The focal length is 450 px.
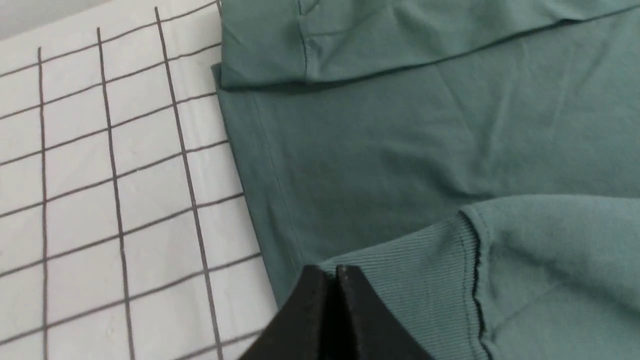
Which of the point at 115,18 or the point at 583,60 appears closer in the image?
the point at 583,60

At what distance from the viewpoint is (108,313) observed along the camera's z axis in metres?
0.263

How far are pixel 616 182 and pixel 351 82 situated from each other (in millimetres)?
168

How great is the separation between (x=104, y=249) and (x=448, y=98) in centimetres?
23.5

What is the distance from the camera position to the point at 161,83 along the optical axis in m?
0.330

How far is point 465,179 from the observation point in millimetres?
264

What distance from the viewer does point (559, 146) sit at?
0.266 meters

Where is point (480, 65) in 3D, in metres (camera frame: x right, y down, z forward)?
(0.103, -0.078, 0.295)

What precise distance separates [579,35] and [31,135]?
1.255 ft

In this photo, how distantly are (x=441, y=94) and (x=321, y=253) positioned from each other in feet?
0.419

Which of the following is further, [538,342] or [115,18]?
[115,18]

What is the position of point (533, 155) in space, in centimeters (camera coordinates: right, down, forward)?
(12.4, -1.8, 26.6)

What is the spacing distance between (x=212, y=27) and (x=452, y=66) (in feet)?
0.595

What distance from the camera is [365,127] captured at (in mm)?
287

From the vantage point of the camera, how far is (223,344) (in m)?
0.246

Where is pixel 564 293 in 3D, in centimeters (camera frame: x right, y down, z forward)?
(12.7, 5.7, 23.8)

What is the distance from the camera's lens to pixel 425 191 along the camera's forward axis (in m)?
0.264

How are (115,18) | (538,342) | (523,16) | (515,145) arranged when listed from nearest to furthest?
(538,342) → (515,145) → (523,16) → (115,18)

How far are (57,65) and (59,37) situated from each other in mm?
30

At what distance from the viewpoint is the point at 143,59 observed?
34.2 cm

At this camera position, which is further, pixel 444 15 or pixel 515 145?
pixel 444 15

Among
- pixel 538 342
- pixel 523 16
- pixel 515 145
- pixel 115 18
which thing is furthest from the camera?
pixel 115 18

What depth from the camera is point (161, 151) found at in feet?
1.002
